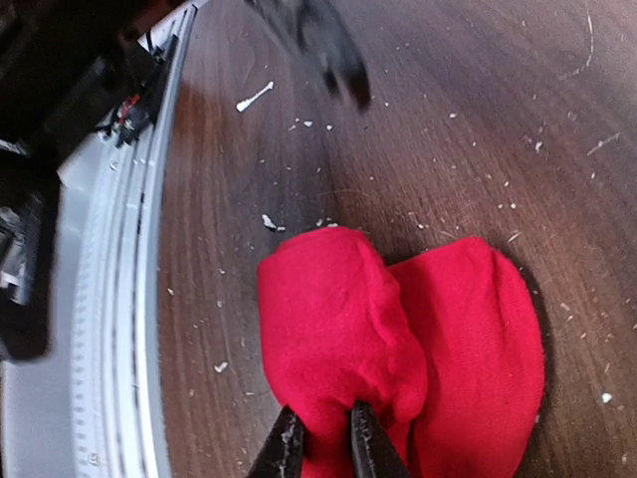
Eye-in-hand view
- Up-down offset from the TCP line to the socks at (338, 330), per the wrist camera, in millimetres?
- up 30 mm
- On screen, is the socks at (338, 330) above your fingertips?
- yes
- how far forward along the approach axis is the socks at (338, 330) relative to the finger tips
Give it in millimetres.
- 7 mm
